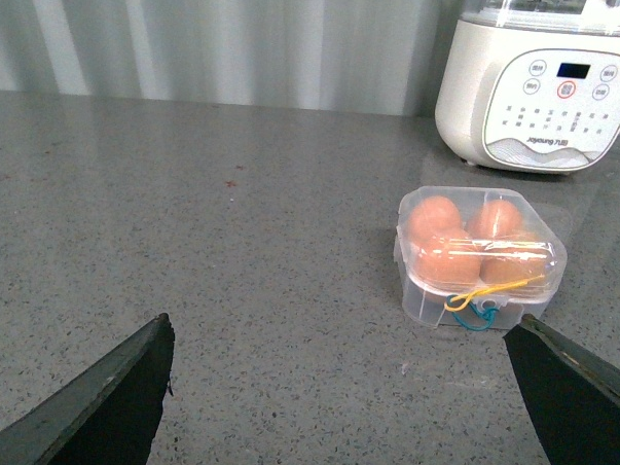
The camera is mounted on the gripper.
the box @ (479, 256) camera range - 0.260 m.
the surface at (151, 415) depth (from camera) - 0.086 m.
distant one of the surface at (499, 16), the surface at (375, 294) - The surface at (499, 16).
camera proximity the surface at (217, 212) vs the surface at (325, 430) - The surface at (325, 430).
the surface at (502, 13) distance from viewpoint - 0.468 m.
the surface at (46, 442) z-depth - 0.059 m.
